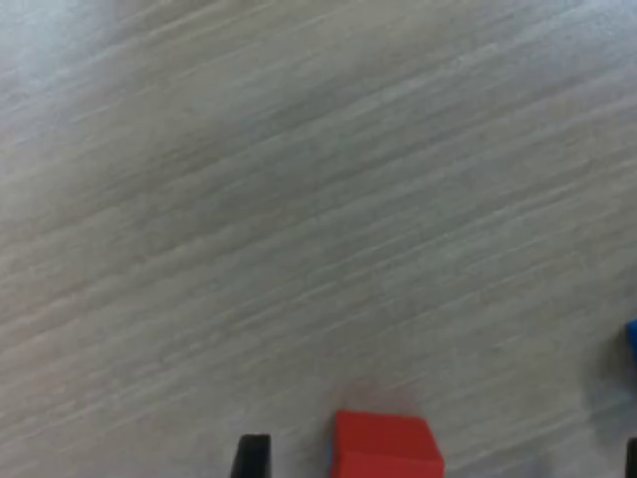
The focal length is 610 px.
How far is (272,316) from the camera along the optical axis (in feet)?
0.55

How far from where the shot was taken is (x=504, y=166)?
0.17m

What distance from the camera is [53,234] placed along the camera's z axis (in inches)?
6.47

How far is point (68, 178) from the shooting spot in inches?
6.41

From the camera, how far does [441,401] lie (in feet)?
0.56

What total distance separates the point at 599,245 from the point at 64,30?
15.3 cm

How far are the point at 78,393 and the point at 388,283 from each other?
0.09 m

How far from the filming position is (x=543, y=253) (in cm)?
16.8

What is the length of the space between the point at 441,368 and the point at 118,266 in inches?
3.68

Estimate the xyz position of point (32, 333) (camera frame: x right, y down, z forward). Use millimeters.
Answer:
(-78, 25, 168)

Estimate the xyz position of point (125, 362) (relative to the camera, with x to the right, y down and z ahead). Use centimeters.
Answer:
(-5.3, 3.4, 16.9)

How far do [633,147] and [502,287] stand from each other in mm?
51

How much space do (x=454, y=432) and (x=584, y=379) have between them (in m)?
0.04

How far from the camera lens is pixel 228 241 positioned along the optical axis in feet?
0.54

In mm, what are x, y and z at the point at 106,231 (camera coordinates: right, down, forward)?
(-57, -2, 165)

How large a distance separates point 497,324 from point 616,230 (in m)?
0.04

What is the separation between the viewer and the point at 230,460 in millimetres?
173

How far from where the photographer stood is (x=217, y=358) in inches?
6.67
